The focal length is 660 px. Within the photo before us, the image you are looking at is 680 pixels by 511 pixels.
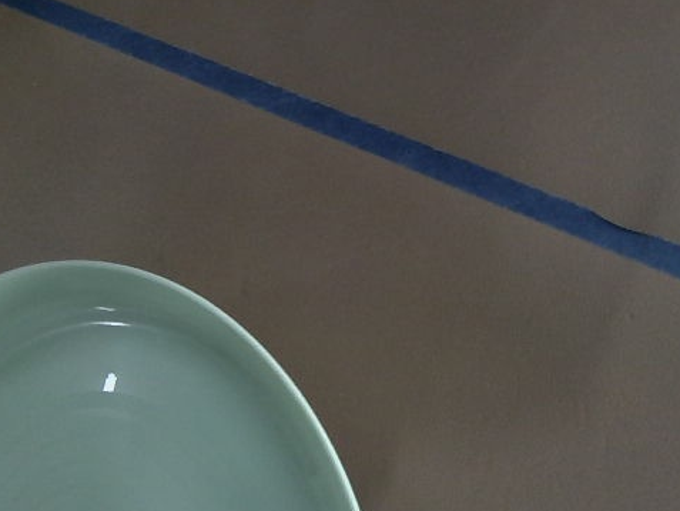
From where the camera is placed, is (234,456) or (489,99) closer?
(234,456)

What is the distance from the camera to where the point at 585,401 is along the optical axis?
20.1cm

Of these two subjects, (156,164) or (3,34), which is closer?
(156,164)

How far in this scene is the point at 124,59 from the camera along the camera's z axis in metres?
0.26

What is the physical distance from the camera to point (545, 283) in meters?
0.21

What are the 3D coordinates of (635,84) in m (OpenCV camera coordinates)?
(0.094, -0.054, 0.214)

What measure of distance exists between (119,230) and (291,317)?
76mm

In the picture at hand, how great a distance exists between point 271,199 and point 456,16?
9.0 cm

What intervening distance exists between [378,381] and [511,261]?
0.06 m

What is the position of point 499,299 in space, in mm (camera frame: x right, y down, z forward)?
(51, 14, 211)

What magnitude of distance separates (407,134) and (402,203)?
0.02 meters

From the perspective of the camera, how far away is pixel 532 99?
0.725 feet

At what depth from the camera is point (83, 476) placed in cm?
19.4

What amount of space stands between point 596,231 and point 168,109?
6.26 inches

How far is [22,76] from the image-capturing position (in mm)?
271

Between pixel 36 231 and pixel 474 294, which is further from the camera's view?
pixel 36 231

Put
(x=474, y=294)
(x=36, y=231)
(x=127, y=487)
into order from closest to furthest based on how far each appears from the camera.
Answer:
(x=127, y=487) < (x=474, y=294) < (x=36, y=231)

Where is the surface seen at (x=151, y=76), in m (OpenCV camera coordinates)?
(-0.073, -0.069, 0.256)

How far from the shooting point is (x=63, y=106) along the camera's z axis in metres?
0.26

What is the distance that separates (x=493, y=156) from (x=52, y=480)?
0.17 meters

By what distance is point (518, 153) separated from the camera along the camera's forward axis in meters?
0.22

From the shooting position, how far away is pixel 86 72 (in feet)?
0.86

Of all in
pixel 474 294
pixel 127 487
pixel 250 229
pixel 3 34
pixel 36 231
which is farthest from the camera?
pixel 3 34
